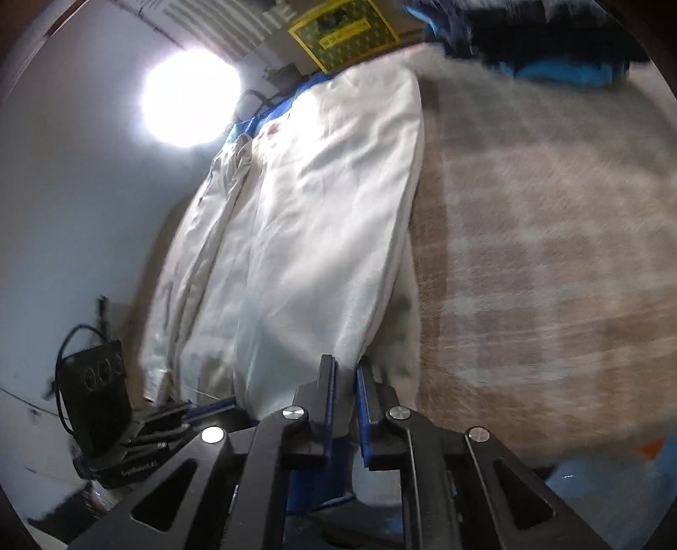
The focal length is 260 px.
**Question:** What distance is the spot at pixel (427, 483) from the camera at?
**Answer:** Looks like 5.0 centimetres.

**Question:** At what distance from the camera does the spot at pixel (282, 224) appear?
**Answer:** 22.8 centimetres from the camera.

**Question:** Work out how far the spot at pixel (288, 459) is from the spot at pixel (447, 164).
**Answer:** I'd say 22.7 centimetres.

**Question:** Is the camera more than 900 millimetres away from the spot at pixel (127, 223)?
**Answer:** yep

